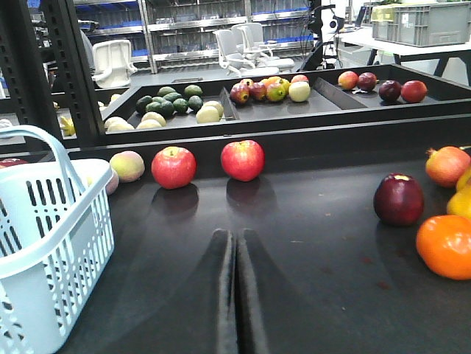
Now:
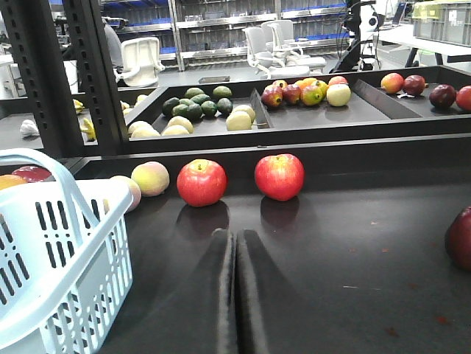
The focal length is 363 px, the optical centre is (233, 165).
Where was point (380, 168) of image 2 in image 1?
[330, 152]
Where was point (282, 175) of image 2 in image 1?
[245, 158]
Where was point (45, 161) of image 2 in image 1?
[45, 136]
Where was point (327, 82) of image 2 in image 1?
[289, 80]
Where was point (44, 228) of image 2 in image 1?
[34, 204]
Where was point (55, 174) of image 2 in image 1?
[53, 146]
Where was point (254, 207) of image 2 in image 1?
[221, 187]
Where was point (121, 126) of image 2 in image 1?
[98, 120]
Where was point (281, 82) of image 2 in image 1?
[248, 81]
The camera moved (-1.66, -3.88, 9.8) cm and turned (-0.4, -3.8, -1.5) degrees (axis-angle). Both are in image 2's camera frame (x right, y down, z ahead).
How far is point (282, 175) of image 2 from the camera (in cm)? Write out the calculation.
In image 1: (245, 158)
Lens distortion: small
Corrected for the turn = (245, 158) rotated by (0.4, 3.8, 1.5) degrees = (269, 156)
Parallax in y = 156 - 175 = -19 px
Pixels from centre = 156 - 165 = -9 px
Depth = (focal length * move down - pixels from centre * move ahead) / parallax = (363 * (-3.88) - (-9) * 9.8) / (-19) = (-1408.44 - (-88.2)) / (-19) = -1320.24 / (-19) = 69.5 cm
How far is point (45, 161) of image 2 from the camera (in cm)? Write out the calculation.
In image 1: (45, 136)
Lens distortion: small
Corrected for the turn = (45, 136) rotated by (0.4, 3.8, 1.5) degrees = (75, 130)
Parallax in y = 130 - 161 = -31 px
Pixels from centre = 130 - 165 = -35 px
Depth = (focal length * move down - pixels from centre * move ahead) / parallax = (363 * (-3.88) - (-35) * 9.8) / (-31) = (-1408.44 - (-343)) / (-31) = -1065.44 / (-31) = 34.4 cm
